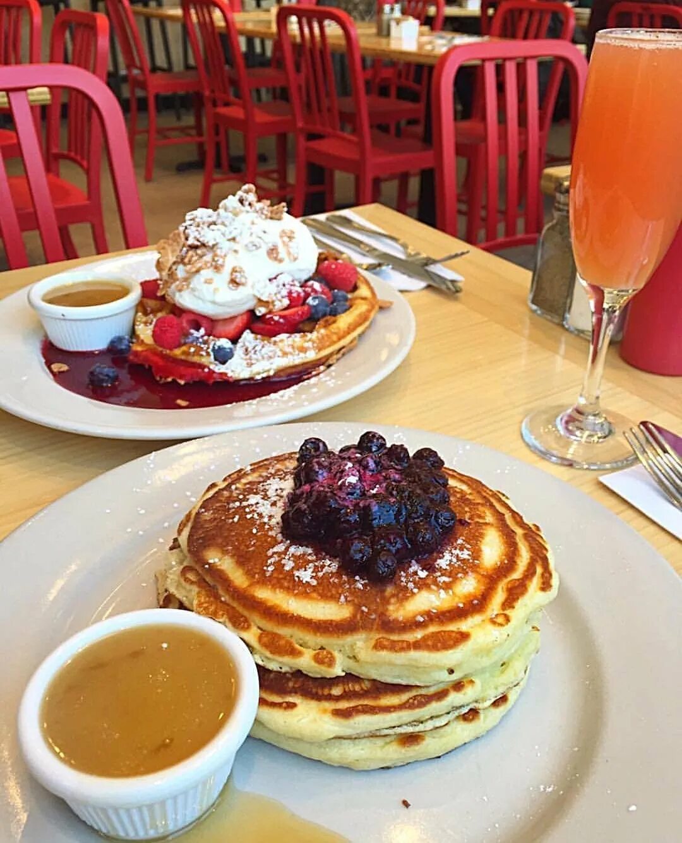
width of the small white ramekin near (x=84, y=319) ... 61 millimeters
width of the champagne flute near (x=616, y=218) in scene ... 55 millimeters
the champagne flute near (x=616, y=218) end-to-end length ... 229 millimeters
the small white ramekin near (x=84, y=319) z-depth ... 688 millimeters
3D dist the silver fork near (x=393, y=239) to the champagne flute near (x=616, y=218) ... 280 millimeters
